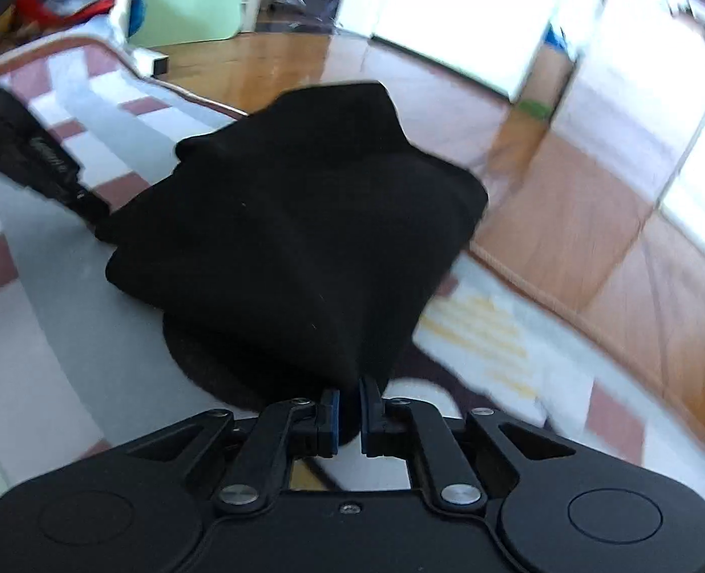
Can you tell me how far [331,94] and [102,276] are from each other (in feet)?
0.766

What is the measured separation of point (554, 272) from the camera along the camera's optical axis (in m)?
0.377

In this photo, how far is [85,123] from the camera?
0.369m

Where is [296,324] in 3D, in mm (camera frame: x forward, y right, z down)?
(152, -23, 15)

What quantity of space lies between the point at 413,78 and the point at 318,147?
85.1 cm

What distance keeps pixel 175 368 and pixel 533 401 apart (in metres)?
0.223

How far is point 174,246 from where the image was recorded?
190 millimetres

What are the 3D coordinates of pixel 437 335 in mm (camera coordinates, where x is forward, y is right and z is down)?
(244, 57, 32)

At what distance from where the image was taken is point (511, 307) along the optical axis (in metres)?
0.285

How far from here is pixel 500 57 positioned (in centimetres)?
112.0

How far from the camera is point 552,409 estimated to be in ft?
0.726

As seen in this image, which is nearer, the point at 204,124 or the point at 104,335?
the point at 104,335

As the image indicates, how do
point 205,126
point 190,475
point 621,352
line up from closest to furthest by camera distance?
point 190,475
point 621,352
point 205,126

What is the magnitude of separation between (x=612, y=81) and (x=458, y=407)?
4.101 feet

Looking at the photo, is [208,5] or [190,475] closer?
[190,475]

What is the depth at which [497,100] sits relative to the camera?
3.676 ft

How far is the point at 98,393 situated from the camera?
163 millimetres

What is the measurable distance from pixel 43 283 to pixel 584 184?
0.926 metres

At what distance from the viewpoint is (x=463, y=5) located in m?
1.105

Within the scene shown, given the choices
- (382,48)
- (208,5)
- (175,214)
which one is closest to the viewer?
(175,214)

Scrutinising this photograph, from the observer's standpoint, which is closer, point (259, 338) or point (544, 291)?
point (259, 338)

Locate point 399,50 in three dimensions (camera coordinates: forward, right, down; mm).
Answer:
(1379, 202, -1017)

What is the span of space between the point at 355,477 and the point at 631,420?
0.260 m
